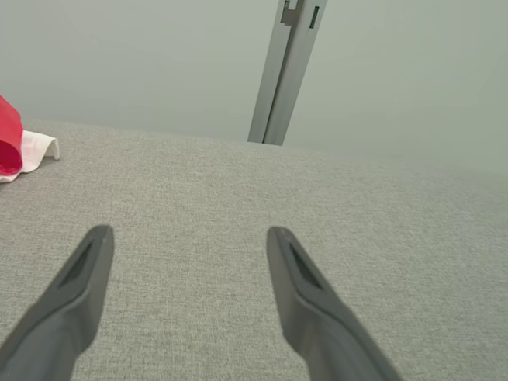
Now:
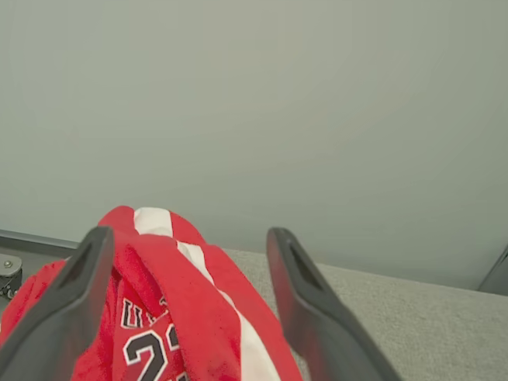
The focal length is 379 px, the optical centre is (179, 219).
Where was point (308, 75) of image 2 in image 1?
[77, 22]
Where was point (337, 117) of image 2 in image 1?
[103, 55]
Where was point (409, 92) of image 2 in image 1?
[145, 36]
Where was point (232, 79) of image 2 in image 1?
[23, 23]
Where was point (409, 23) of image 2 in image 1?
out of view
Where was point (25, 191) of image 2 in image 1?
out of view
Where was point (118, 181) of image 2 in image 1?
out of view
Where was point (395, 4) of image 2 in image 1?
out of view
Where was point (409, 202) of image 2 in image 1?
[164, 121]
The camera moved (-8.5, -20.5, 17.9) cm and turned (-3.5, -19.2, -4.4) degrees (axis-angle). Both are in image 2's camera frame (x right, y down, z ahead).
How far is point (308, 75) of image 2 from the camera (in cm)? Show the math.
Match in image 1: (77, 22)
Lens distortion: small
With the camera's turn undone = (77, 22) rotated by (3.5, 19.2, 4.4) degrees = (221, -5)
Disparity in x = 221 - 308 = -87 px
Pixels from centre = 221 - 179 = 42 px
Depth = (focal length * move right - pixels from centre * move ahead) / disparity = (379 * (-8.5) - 42 * 17.9) / (-87) = (-3221.5 - 751.8) / (-87) = -3973.3 / (-87) = 45.7 cm
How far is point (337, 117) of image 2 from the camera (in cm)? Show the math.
Match in image 1: (103, 55)
Lens distortion: small
With the camera's turn undone = (103, 55) rotated by (3.5, 19.2, 4.4) degrees = (245, 27)
Disparity in x = 245 - 337 = -92 px
Pixels from centre = 245 - 179 = 66 px
Depth = (focal length * move right - pixels from centre * move ahead) / disparity = (379 * (-8.5) - 66 * 17.9) / (-92) = (-3221.5 - 1181.4) / (-92) = -4402.9 / (-92) = 47.9 cm
